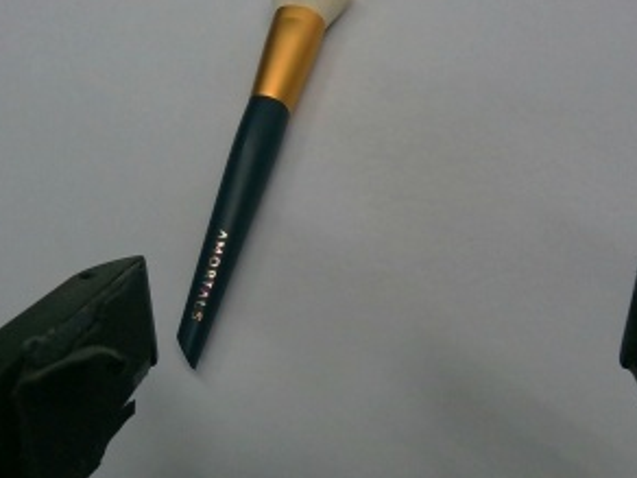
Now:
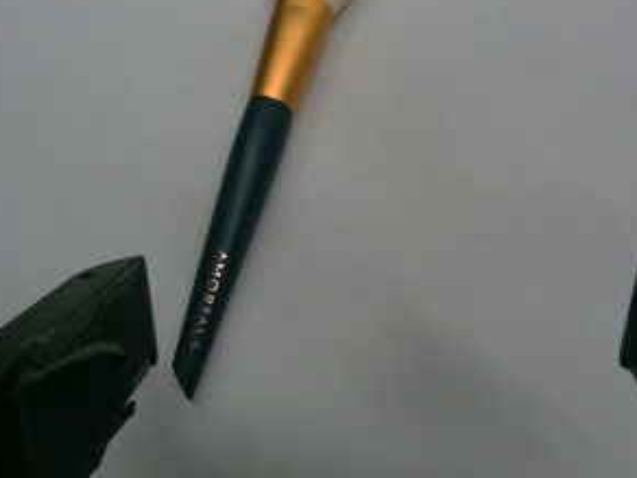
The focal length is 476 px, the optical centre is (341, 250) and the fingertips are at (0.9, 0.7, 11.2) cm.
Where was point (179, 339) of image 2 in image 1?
[184, 312]
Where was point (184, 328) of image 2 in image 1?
[188, 302]
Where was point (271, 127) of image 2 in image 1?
[269, 123]
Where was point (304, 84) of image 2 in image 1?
[300, 85]
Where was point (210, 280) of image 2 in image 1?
[212, 257]
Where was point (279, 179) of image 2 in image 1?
[277, 171]
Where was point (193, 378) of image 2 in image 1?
[196, 350]
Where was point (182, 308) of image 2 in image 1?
[186, 283]
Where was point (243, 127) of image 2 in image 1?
[243, 123]
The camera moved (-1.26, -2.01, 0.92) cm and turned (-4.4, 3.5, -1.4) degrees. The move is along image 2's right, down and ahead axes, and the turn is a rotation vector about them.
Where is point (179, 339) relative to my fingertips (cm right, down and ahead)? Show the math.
Match in image 1: (184, 312)
Lens distortion: small
Corrected for the turn = (184, 312) rotated by (4.4, -3.5, 1.4) degrees = (151, 272)
Shift in y = 272 - 339 = -67 px
Pixels from centre = 272 - 250 = 22 px
Depth = (focal length * move down - pixels from centre * move ahead) / shift = (476 * (-2.01) - 22 * 0.92) / (-67) = (-956.76 - 20.24) / (-67) = -977 / (-67) = 14.6 cm
Right of the camera = (x - centre x) * depth / focal length = (179 - 341) * 14.6 / 476 = -5.0 cm
Down from the camera = (y - centre y) * depth / focal length = (339 - 250) * 14.6 / 476 = 2.7 cm
Offset = (right, down, depth) - fingertips = (-5.0, 2.7, 14.6) - (0.9, 0.7, 11.2) = (-5.9, 2.0, 3.4) cm
Would the fingertips close on that exact spot? no
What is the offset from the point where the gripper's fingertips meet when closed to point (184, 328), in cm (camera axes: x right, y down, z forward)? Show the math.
Match in image 1: (188, 302)
Lens distortion: small
Corrected for the turn = (188, 302) rotated by (4.4, -3.5, 1.4) degrees = (155, 262)
Shift in y = 262 - 328 = -66 px
Pixels from centre = 262 - 250 = 12 px
Depth = (focal length * move down - pixels from centre * move ahead) / shift = (476 * (-2.01) - 12 * 0.92) / (-66) = (-956.76 - 11.04) / (-66) = -967.8 / (-66) = 14.7 cm
Right of the camera = (x - centre x) * depth / focal length = (184 - 341) * 14.7 / 476 = -4.8 cm
Down from the camera = (y - centre y) * depth / focal length = (328 - 250) * 14.7 / 476 = 2.4 cm
Offset = (right, down, depth) - fingertips = (-4.8, 2.4, 14.7) - (0.9, 0.7, 11.2) = (-5.7, 1.7, 3.5) cm
Would the fingertips close on that exact spot? no
